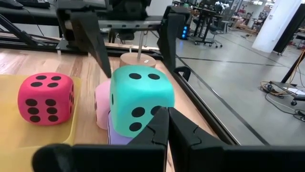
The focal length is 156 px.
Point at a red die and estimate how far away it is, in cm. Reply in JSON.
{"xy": [46, 98], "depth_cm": 27.0}
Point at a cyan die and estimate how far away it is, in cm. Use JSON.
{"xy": [138, 98], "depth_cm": 18.5}
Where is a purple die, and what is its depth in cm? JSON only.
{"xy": [119, 137], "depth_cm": 22.6}
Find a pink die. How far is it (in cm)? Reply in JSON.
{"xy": [101, 111], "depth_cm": 28.7}
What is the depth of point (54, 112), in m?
0.29
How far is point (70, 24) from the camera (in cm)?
19.7
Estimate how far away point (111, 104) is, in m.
0.23
